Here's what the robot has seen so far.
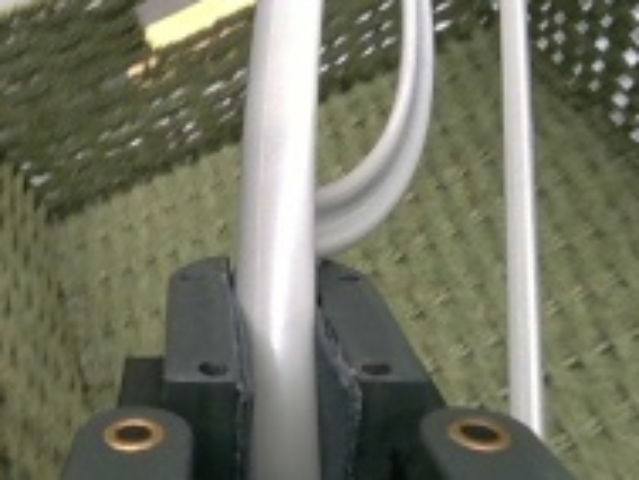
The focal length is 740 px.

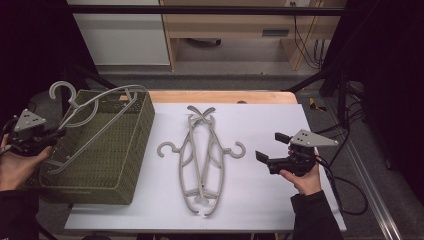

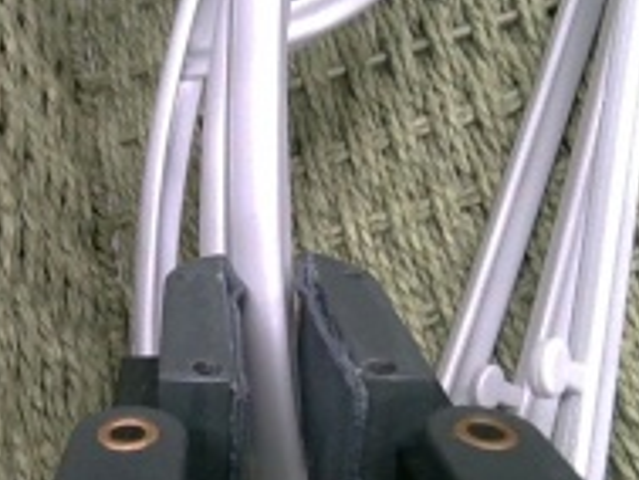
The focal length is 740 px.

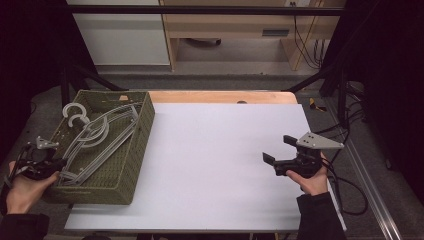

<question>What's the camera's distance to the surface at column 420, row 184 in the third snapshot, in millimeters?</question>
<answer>around 204mm</answer>
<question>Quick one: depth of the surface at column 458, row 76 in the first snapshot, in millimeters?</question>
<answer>around 372mm</answer>
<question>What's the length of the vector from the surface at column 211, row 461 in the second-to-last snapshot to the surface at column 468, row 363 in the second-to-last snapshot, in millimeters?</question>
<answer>around 117mm</answer>
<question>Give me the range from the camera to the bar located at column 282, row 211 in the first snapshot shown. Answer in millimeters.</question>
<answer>around 98mm</answer>
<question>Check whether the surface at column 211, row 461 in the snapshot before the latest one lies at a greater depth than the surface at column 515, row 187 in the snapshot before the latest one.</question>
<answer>nope</answer>
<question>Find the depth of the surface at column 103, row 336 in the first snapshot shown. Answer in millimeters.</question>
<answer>around 317mm</answer>
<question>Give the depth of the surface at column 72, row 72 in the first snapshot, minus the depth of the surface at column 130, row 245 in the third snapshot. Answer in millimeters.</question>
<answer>111mm</answer>
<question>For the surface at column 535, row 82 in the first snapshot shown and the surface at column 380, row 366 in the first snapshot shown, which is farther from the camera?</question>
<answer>the surface at column 535, row 82 in the first snapshot shown</answer>
